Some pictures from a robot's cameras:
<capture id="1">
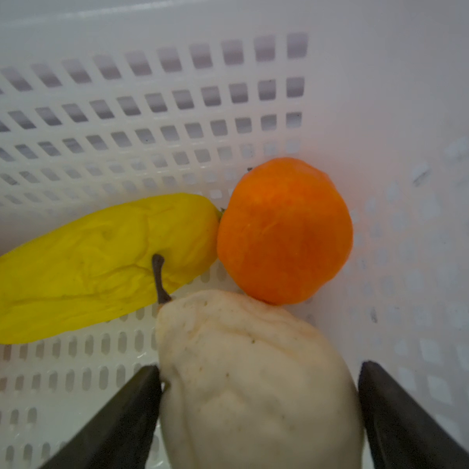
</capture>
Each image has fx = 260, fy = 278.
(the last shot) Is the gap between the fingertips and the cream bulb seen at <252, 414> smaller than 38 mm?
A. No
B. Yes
B. Yes

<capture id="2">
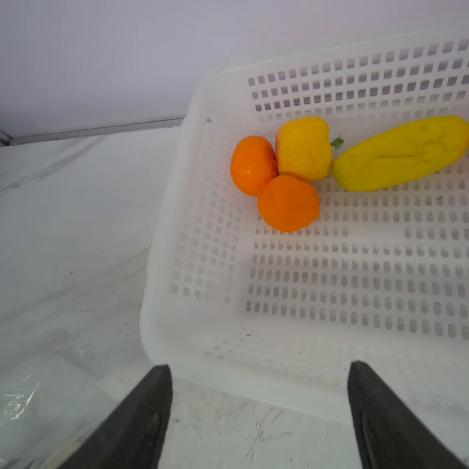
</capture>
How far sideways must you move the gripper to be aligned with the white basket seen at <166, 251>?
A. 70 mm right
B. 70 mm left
B. 70 mm left

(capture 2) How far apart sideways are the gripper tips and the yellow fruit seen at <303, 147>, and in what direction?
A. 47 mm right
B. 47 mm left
A. 47 mm right

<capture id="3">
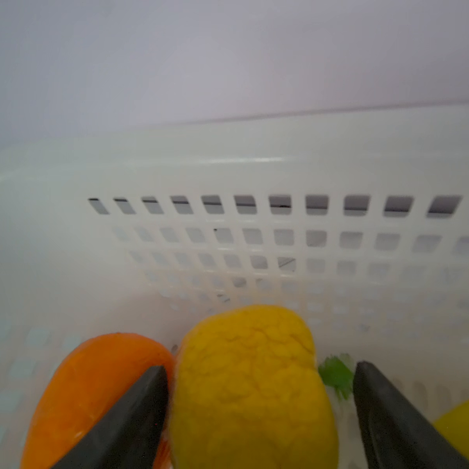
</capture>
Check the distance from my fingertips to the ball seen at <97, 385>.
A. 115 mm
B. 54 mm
B. 54 mm

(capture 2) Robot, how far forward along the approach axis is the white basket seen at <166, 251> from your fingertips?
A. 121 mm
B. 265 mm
A. 121 mm

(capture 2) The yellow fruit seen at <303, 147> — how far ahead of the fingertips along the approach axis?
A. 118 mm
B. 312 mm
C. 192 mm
C. 192 mm

